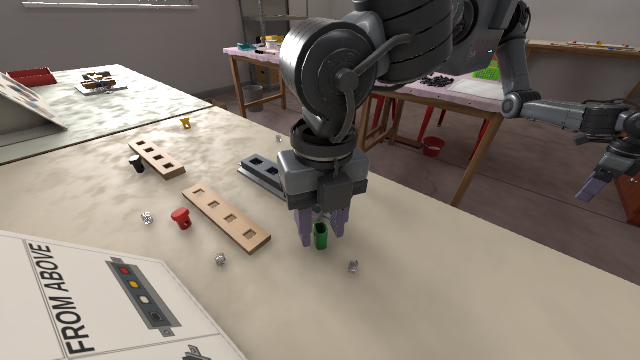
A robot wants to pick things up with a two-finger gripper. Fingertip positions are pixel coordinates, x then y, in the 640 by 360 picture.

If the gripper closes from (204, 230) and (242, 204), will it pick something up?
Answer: Yes

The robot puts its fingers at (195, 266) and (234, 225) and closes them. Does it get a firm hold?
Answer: No

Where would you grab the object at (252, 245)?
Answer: [[204, 225], [237, 204]]

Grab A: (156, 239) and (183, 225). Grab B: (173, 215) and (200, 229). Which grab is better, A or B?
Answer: B

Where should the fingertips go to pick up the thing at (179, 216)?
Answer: [[172, 231], [195, 216]]

